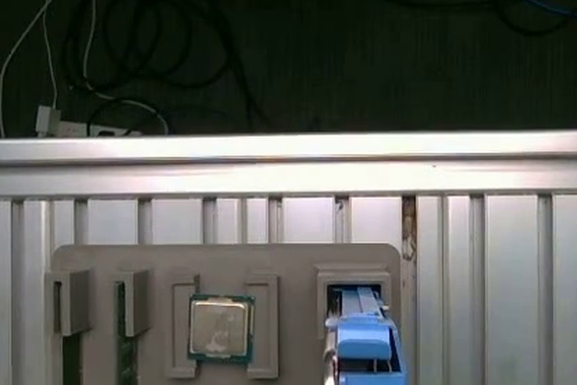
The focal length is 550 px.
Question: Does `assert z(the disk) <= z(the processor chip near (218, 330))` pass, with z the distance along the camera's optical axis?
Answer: yes

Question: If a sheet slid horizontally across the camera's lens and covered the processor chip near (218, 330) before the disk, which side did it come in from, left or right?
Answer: left

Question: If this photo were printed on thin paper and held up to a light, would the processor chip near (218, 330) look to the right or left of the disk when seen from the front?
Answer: left

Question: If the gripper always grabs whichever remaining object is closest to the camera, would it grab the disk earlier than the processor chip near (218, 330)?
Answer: yes

